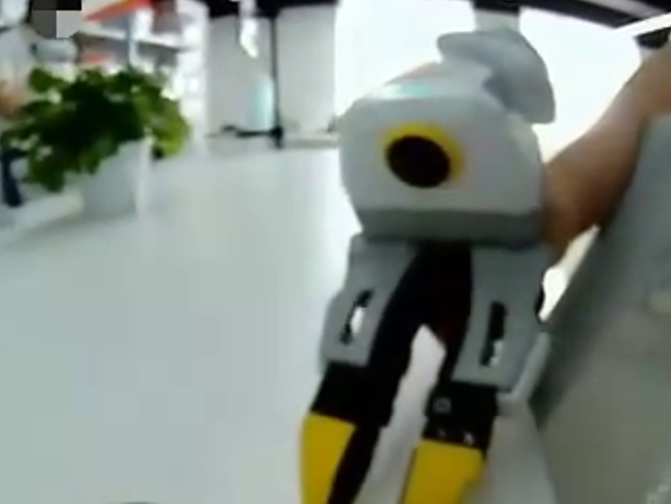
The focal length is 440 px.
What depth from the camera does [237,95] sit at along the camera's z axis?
190.58 inches

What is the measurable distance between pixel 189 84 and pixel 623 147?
4727mm

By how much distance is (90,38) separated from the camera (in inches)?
105.02

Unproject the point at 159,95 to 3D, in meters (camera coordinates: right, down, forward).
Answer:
(-0.304, -0.297, 0.728)

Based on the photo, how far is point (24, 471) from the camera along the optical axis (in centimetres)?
15.7

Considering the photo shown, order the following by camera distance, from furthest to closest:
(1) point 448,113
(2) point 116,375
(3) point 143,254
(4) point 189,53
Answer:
(4) point 189,53, (3) point 143,254, (2) point 116,375, (1) point 448,113

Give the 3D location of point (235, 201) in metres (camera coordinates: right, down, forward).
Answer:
(-0.174, -0.093, 0.775)

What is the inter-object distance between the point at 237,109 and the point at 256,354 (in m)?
5.034

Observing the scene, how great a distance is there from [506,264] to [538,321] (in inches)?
1.03

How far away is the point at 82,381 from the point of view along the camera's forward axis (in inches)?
9.25

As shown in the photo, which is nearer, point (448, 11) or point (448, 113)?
point (448, 113)

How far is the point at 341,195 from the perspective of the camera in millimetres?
811

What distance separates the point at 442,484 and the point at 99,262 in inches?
18.68

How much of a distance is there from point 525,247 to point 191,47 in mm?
4839

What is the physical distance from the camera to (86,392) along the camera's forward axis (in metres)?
0.224

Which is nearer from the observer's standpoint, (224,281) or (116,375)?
(116,375)

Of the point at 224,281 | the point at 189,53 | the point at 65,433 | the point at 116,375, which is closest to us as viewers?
the point at 65,433

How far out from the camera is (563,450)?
19.4cm

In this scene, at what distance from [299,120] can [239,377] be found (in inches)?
203.43

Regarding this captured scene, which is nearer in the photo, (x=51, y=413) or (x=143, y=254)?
(x=51, y=413)

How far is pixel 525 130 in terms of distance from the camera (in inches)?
5.75

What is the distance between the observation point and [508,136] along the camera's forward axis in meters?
0.139

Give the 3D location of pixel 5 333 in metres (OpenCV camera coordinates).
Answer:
(-0.283, 0.052, 0.303)
